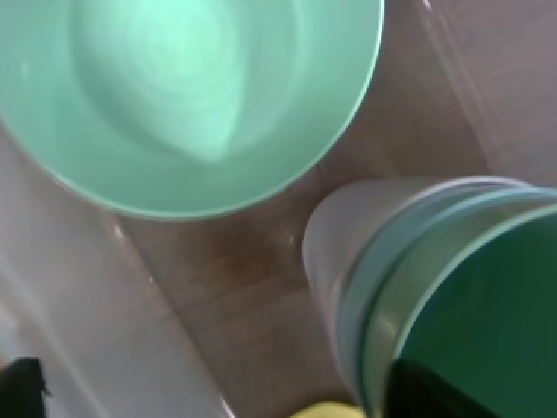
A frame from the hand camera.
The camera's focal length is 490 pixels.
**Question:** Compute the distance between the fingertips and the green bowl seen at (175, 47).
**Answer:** Estimated at 13.4 cm.

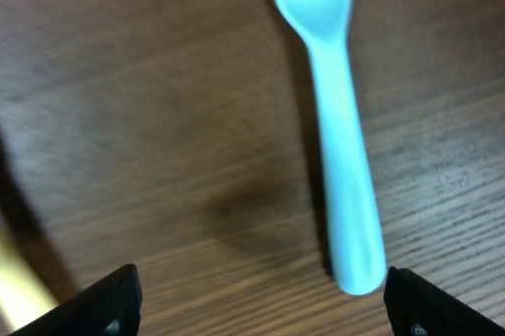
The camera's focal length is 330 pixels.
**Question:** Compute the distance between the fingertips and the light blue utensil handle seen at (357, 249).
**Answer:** Estimated at 5.1 cm.

